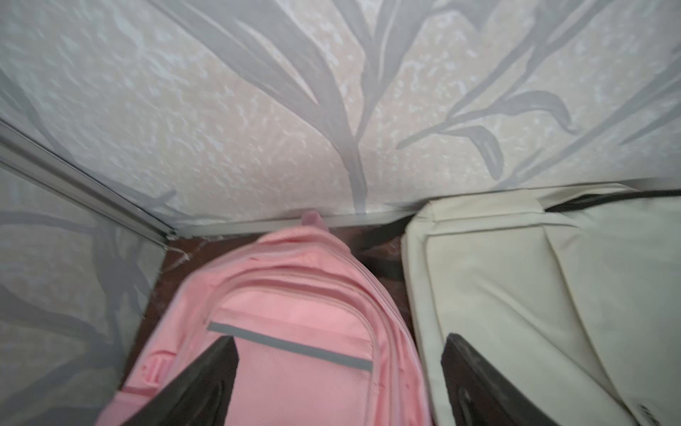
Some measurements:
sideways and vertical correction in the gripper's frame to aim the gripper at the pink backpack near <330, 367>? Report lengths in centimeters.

left: 1.0, down: 17.8

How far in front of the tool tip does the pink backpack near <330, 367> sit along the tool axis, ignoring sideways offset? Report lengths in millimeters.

102

